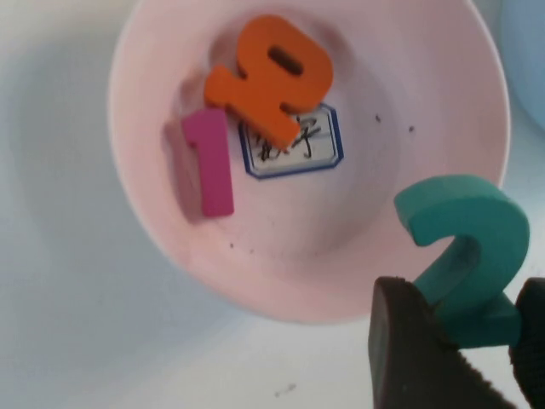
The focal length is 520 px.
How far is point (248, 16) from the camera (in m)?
0.187
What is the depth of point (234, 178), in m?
0.192
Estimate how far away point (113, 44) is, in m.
0.193
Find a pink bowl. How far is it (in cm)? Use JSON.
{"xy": [417, 95], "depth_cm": 19.3}
